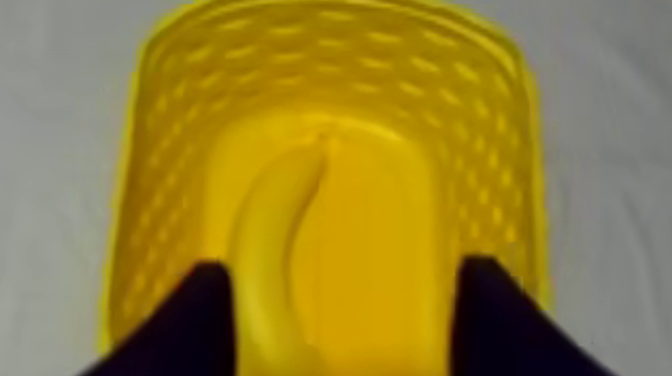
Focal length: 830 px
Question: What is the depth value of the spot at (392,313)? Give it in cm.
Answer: 41.6 cm, roughly.

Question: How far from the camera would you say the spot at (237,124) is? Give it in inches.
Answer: 17.4 in.

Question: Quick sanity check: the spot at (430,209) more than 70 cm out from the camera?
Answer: No

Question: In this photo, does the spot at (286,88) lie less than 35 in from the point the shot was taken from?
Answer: Yes

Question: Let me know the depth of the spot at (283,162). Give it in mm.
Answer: 440 mm from the camera.

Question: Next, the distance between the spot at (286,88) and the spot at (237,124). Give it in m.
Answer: roughly 0.034 m

